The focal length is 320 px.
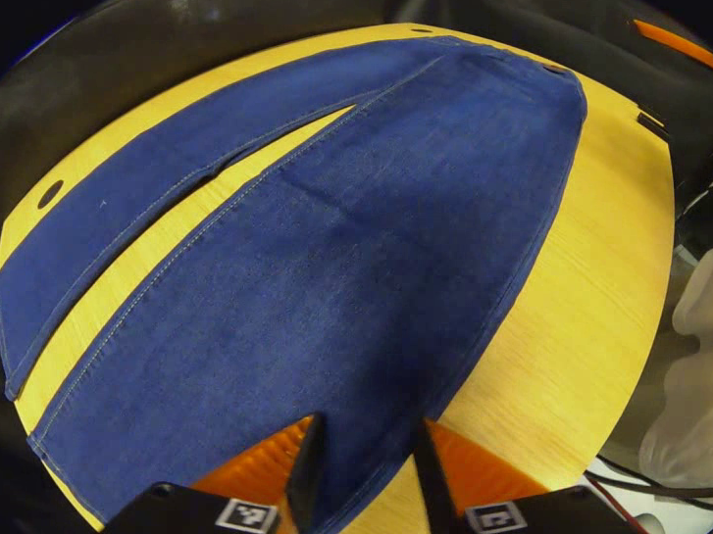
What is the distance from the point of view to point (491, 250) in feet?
0.57

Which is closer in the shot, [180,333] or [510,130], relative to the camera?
[180,333]

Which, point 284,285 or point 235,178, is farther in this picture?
point 235,178

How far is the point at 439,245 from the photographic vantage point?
0.577ft

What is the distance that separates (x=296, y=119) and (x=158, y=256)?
0.18m

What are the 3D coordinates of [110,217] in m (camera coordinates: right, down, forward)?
(-0.219, -0.060, 0.214)

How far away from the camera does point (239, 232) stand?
0.600 feet

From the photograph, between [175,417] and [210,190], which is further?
[210,190]

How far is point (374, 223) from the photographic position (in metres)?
0.19

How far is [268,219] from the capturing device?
0.19 metres

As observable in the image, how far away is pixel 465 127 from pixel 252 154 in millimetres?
180

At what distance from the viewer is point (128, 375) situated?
14.3cm

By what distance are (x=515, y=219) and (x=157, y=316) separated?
23.5 centimetres

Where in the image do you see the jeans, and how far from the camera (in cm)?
(331, 270), 16.9 cm

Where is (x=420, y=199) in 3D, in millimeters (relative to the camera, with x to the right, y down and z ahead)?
(40, -50, 195)

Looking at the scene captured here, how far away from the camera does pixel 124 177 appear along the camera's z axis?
0.24 m

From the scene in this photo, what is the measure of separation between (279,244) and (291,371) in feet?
0.27

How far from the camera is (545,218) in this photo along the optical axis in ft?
0.62
